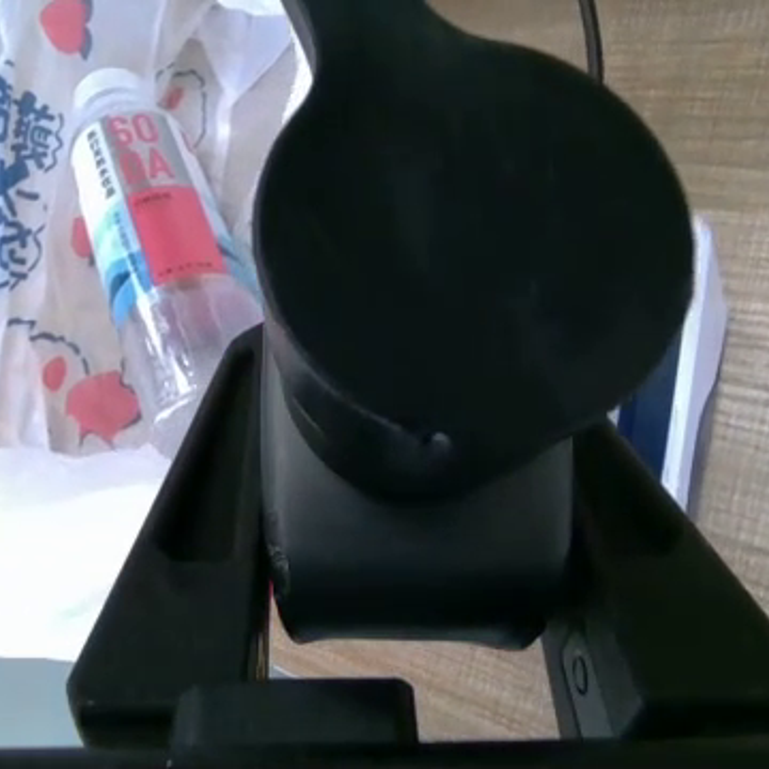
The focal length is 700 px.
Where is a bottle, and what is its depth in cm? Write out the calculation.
Position in the image: (184, 297)
Edges: (98, 273), (230, 237)
Span in the image = sqrt((230 - 98)^2 + (273 - 237)^2) = 137 px
Actual span: about 5.4 cm
Depth = focal length * actual span / span in the image = 700 * 5.4 / 137 = 27.6 cm
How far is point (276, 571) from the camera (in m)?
0.082
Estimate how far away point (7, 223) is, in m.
0.332
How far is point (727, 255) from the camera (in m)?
0.208
